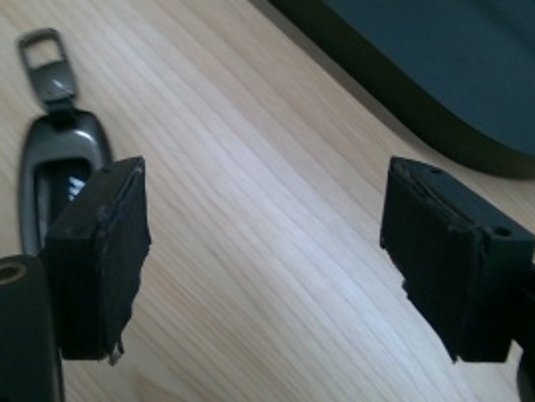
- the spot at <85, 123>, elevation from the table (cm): 2
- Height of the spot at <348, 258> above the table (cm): 0
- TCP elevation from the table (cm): 9
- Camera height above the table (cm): 19
